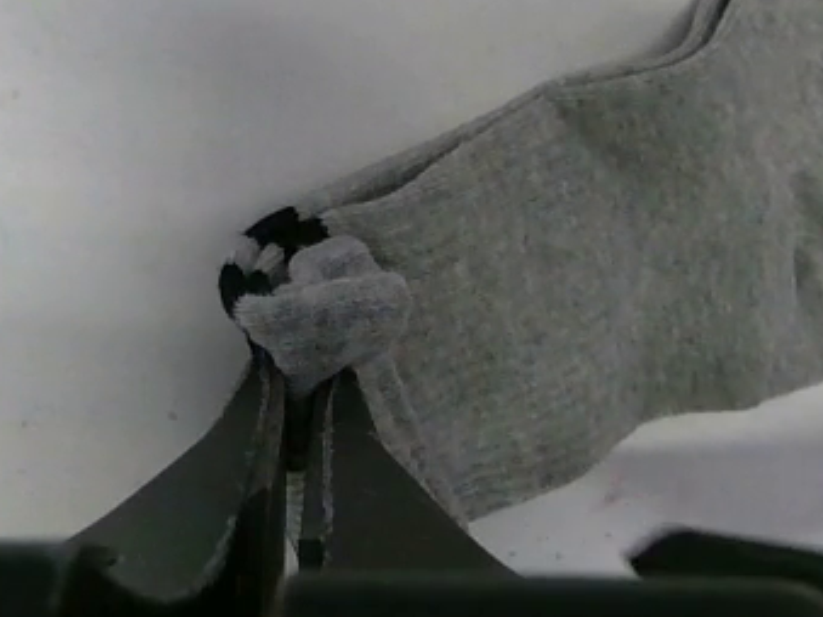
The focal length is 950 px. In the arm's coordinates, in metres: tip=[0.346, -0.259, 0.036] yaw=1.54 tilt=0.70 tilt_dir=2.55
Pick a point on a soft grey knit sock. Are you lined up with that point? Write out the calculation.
Soft grey knit sock: pixel (673, 234)
Going straight down, the gripper lands at: (258, 328)
Gap right in the image ~ 0.087 m
Gap up in the image ~ 0.011 m
Image right, in the arm's axes = (cos(yaw), sin(yaw)) = (cos(1.54), sin(1.54)) = (0.031, 1.000)
Image up, in the arm's axes = (-sin(yaw), cos(yaw)) = (-1.000, 0.031)
Move = gap right * image right + gap up * image up = 0.087 * (0.031, 1.000) + 0.011 * (-1.000, 0.031) = (-0.008, 0.087) m
Target = tip + move = (0.346, -0.259) + (-0.008, 0.087) = (0.338, -0.172) m
Distance to move = sqrt((-0.008)**2 + 0.087**2) = 0.087 m
Lined up (within 0.02 m)? 0.087 >= 0.02, so no
